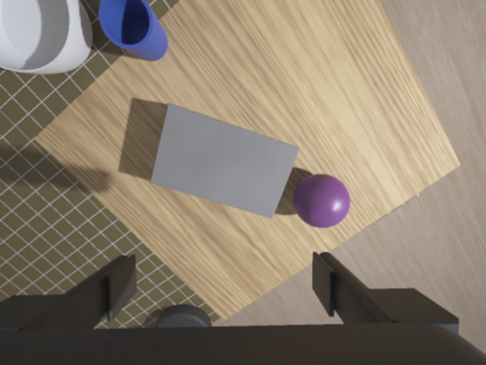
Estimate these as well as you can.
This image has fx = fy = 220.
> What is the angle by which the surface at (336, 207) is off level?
~11°.
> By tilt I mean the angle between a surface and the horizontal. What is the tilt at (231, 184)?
~0°.
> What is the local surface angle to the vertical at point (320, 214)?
~67°.
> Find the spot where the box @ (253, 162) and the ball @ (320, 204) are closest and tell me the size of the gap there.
~20 mm.
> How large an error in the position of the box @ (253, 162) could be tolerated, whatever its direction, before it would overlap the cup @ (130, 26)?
~51 mm.
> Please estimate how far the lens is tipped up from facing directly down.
~16°.
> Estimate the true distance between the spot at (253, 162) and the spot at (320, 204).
~87 mm.
